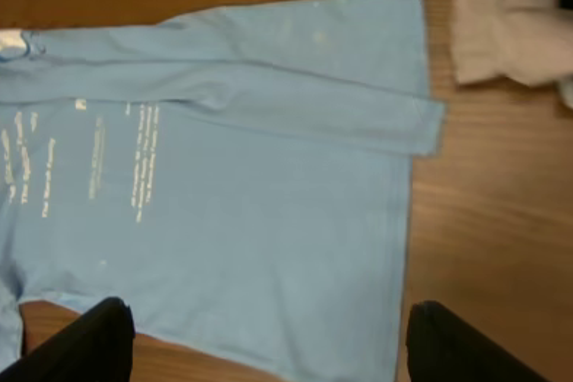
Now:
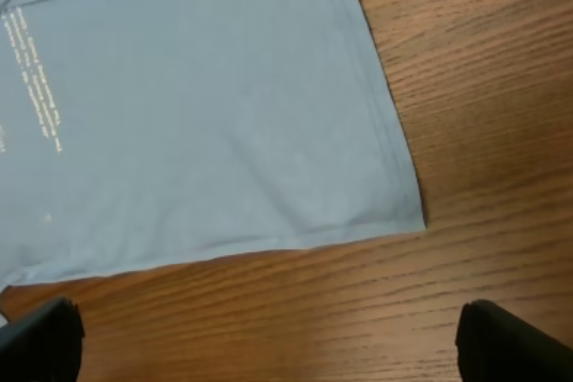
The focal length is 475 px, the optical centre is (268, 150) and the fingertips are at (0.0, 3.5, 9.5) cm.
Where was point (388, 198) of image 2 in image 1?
[370, 378]
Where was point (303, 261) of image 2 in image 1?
out of view
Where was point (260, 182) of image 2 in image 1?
[282, 321]
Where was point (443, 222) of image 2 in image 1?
out of view
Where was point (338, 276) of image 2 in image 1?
out of view
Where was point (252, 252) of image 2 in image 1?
[254, 368]
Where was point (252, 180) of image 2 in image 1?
[277, 316]
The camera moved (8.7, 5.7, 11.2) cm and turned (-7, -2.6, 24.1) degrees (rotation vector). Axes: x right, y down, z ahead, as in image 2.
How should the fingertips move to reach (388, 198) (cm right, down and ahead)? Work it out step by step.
In image 1: (370, 378)
Lens distortion: small
Without the rotation = (370, 378) rotated by (7, 2.6, -24.1) degrees = (458, 252)
Shift in x = 458 - 388 = 70 px
Pixels from centre = 458 - 268 = 190 px
Depth = (focal length * move right - pixels from centre * move ahead) / shift = (475 * 8.7 - 190 * 11.2) / 70 = (4132.5 - 2128) / 70 = 2004.5 / 70 = 28.6 cm
Right of the camera = (x - centre x) * depth / focal length = (388 - 268) * 28.6 / 475 = 7.2 cm
Down from the camera = (y - centre y) * depth / focal length = (198 - 150) * 28.6 / 475 = 2.9 cm
From the fingertips = (right, down, depth) - fingertips = (7.2, 2.9, 28.6) - (0.0, 3.5, 9.5) = (7.2, -0.6, 19.1) cm
If I closed now, would that point be between the fingertips? no
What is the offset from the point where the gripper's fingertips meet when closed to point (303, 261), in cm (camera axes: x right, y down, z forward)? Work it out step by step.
In image 1: out of view, so can't triangulate
Estimated depth ~ 31.9 cm
Right of the camera = (x - centre x) * depth / focal length = (303 - 268) * 31.9 / 475 = 2.4 cm
Down from the camera = (y - centre y) * depth / focal length = (261 - 150) * 31.9 / 475 = 7.5 cm
From the fingertips = (right, down, depth) - fingertips = (2.4, 7.5, 31.9) - (0.0, 3.5, 9.5) = (2.4, 4.0, 22.4) cm
If I closed now, would that point be between the fingertips? no
